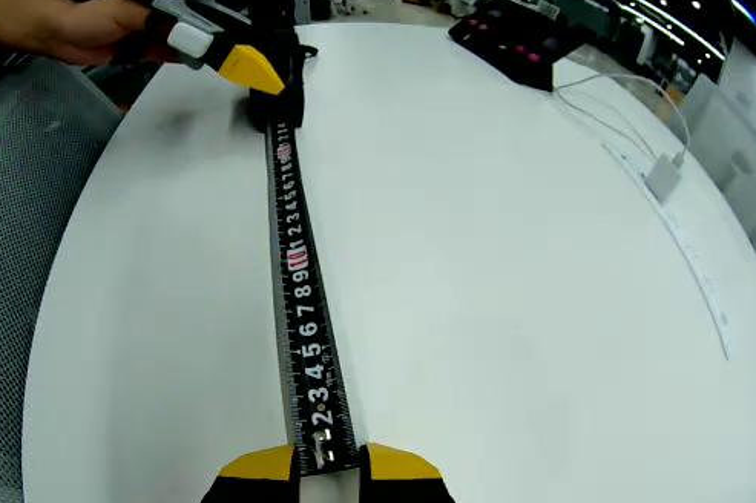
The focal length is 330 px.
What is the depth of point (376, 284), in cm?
16.5
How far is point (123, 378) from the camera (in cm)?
13.9
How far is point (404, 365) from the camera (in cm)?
14.4
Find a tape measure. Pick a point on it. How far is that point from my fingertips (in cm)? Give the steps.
Where the fingertips would meet: at (340, 431), depth ~ 12.5 cm
Tape measure: at (315, 393), depth ~ 12.8 cm
Ahead = object depth - fingertip depth = 12.8 - 12.5 = 0.3 cm
Right of the fingertips ~ -1.0 cm
Down from the fingertips ~ -1.6 cm
Straight-line distance = sqrt(ahead**2 + right**2 + down**2) = sqrt(0.3**2 + (-1.0)**2 + (-1.6)**2) = 1.9 cm
